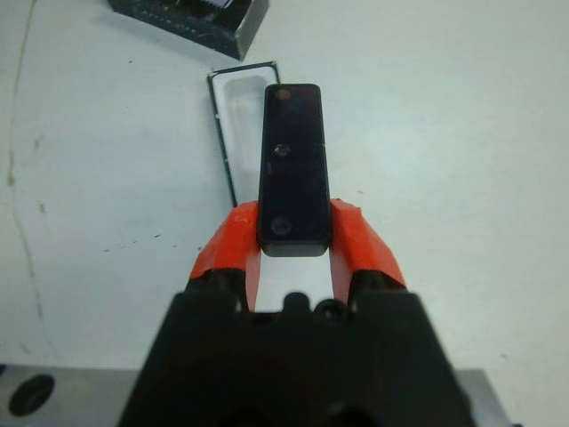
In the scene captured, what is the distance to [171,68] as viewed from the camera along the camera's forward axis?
0.629 ft

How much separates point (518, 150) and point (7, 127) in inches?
14.83

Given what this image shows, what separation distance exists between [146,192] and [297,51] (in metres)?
0.150

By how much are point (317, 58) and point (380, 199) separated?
11.5 cm

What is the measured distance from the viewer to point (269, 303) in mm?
183

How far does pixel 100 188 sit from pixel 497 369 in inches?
12.02

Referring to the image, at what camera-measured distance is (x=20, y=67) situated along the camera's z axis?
18.8 cm

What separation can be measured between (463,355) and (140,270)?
23.1 centimetres

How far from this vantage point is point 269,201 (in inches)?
4.19

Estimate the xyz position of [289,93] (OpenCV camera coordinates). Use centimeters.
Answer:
(-0.2, -6.7, 12.9)

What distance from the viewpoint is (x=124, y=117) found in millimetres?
188

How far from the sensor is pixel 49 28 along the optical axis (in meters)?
0.191

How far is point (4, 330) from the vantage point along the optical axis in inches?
6.92

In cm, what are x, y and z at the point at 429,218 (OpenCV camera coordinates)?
(9.8, -0.9, 19.0)

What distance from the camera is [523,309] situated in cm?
18.7

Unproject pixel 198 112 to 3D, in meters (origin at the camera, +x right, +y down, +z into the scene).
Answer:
(-0.068, -0.084, 0.190)

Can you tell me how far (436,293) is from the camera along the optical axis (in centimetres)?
18.6

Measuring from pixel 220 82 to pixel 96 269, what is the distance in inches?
5.93
